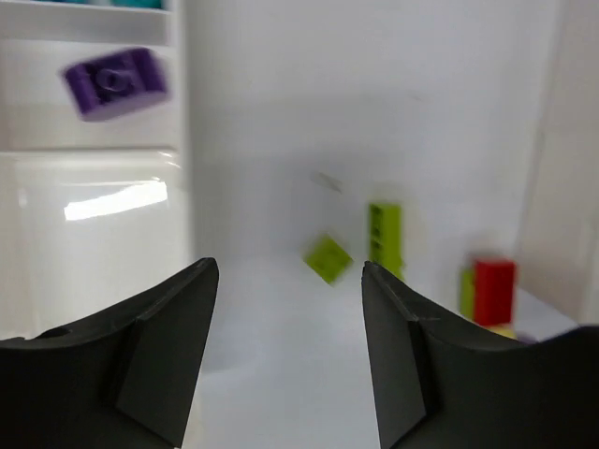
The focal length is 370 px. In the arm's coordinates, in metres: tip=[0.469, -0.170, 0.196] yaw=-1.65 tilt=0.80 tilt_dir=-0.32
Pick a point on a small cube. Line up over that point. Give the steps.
Small cube: at (328, 257)
Going straight down, the gripper lands at: (246, 223)
Error right in the picture ~ 0.071 m
Error up in the picture ~ -0.030 m
Picture right, in the arm's axes = (cos(yaw), sin(yaw)) = (cos(-1.65), sin(-1.65)) = (-0.079, -0.997)
Picture up, in the arm's axes = (-sin(yaw), cos(yaw)) = (0.997, -0.079)
Move = error right * picture right + error up * picture up = 0.071 * (-0.079, -0.997) + (-0.030) * (0.997, -0.079) = (-0.036, -0.068) m
New position = tip + move = (0.469, -0.170) + (-0.036, -0.068) = (0.433, -0.238) m
Length of the move = sqrt((-0.036)**2 + (-0.068)**2) = 0.077 m
Already lined up (within 0.02 m)? 0.077 >= 0.02, so no
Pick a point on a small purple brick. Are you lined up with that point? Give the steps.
Small purple brick: at (110, 86)
Going straight down, the gripper lands at: (246, 223)
Error right in the picture ~ -0.099 m
Error up in the picture ~ 0.104 m
Picture right, in the arm's axes = (cos(yaw), sin(yaw)) = (cos(-1.65), sin(-1.65)) = (-0.079, -0.997)
Picture up, in the arm's axes = (-sin(yaw), cos(yaw)) = (0.997, -0.079)
Move = error right * picture right + error up * picture up = -0.099 * (-0.079, -0.997) + 0.104 * (0.997, -0.079) = (0.112, 0.090) m
New position = tip + move = (0.469, -0.170) + (0.112, 0.090) = (0.581, -0.080) m
Length of the move = sqrt(0.112**2 + 0.090**2) = 0.144 m
Lined up (within 0.02 m)? 0.144 >= 0.02, so no
